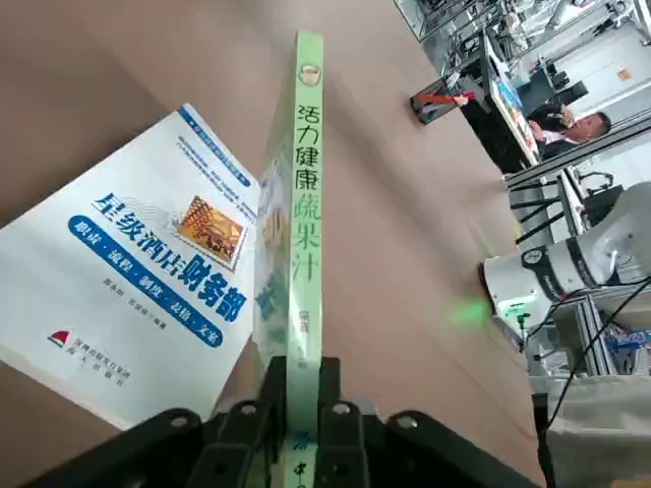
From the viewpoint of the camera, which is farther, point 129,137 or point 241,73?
point 241,73

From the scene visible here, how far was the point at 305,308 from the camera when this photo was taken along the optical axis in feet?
0.465

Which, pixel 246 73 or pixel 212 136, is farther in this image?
pixel 246 73

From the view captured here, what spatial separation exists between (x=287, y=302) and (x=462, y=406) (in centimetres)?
60.1

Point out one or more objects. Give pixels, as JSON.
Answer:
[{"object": "seated person", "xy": [570, 133]}]

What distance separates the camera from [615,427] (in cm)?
83.3

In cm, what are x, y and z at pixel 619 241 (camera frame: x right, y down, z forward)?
(57.8, -1.6, 77.2)

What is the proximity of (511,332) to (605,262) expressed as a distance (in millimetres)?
252

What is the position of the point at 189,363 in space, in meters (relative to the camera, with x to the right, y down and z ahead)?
(-0.098, 0.081, 0.279)

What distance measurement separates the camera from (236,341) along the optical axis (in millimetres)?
312

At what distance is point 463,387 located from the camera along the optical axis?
0.667 meters

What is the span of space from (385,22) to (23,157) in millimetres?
1002

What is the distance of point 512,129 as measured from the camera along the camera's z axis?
2.137 m

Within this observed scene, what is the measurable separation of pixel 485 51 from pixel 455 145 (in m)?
1.551

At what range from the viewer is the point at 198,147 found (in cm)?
34.9

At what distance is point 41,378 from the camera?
24.6 centimetres

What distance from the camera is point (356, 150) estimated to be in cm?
67.1

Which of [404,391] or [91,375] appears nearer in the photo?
[91,375]
